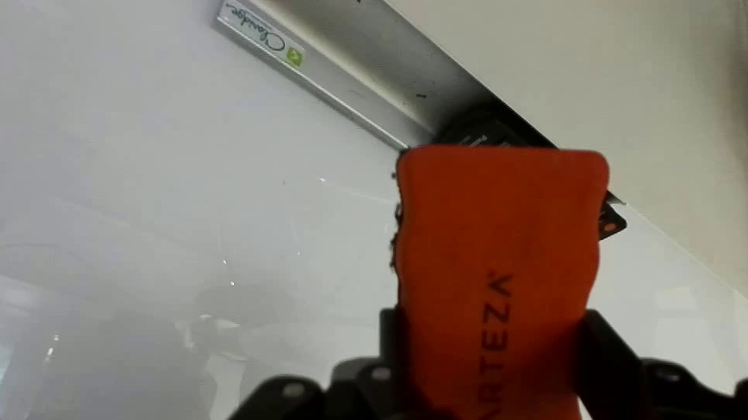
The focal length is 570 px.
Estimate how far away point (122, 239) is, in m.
0.268
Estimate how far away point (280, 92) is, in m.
0.325
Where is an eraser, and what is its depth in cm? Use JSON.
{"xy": [499, 303], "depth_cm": 15.1}
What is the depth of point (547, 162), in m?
0.146
